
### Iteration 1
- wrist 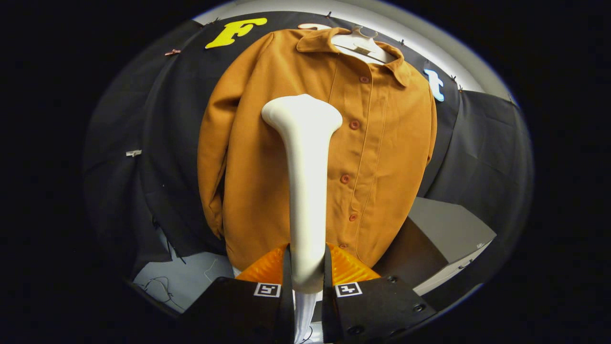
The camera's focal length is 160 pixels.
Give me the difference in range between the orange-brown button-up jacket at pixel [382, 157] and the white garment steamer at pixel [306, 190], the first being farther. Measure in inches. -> 4.9 in

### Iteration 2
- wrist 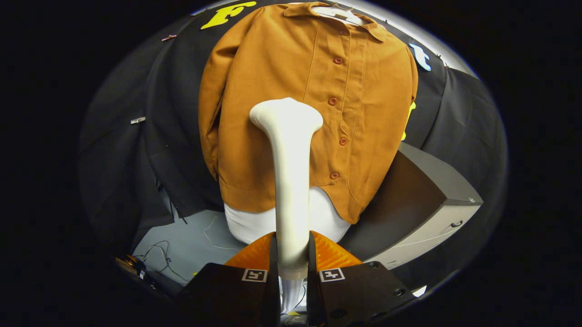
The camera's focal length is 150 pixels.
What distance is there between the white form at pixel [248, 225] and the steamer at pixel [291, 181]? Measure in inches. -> 10.7 in
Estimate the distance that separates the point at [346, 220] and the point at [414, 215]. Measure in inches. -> 7.5 in
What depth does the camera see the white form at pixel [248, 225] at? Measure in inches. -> 12.9 in
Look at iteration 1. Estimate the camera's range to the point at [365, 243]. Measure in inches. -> 11.3 in
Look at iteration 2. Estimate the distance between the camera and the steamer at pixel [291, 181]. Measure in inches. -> 4.9 in

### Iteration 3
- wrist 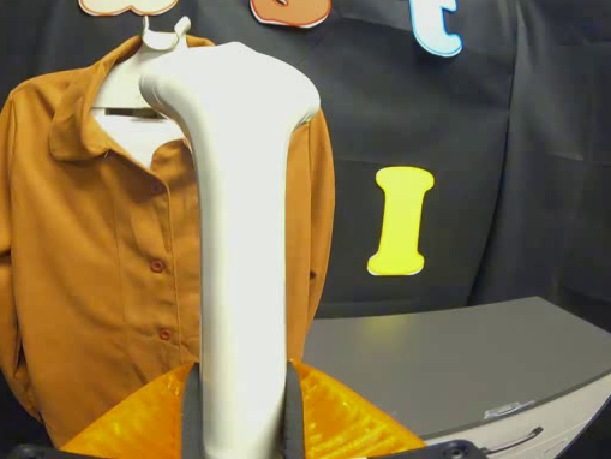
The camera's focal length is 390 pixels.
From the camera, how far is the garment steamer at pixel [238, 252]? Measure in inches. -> 4.8 in
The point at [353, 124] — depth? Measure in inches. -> 36.8 in
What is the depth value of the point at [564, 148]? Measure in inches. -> 37.8 in

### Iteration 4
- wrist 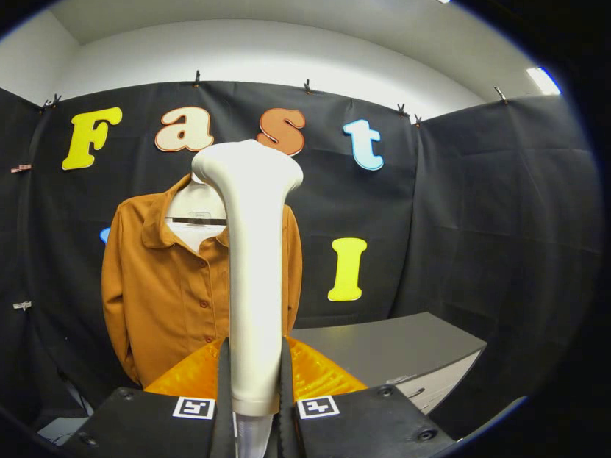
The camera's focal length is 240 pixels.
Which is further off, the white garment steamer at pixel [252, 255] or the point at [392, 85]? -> the point at [392, 85]
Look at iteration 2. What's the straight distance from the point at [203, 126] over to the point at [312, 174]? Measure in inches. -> 9.6 in
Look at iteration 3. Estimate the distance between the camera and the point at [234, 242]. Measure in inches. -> 4.8 in
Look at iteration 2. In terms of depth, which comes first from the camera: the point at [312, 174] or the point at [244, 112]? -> the point at [244, 112]
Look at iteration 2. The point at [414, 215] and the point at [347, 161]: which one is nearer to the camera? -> the point at [414, 215]
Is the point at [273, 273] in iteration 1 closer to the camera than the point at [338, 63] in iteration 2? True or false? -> true
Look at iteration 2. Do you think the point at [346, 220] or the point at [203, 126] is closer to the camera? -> the point at [203, 126]
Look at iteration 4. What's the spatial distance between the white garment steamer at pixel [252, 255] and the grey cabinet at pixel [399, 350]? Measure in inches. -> 23.2 in
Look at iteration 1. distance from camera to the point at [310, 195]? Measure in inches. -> 4.8 in
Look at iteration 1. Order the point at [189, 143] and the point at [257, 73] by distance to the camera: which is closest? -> the point at [257, 73]
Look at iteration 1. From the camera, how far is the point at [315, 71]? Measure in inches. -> 7.7 in
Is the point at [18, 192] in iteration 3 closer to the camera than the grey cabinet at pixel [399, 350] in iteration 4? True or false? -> true
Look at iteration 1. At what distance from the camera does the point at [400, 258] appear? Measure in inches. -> 9.9 in
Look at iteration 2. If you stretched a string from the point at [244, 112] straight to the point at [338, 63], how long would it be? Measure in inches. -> 7.7 in
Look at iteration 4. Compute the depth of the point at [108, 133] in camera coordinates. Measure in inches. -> 26.9 in
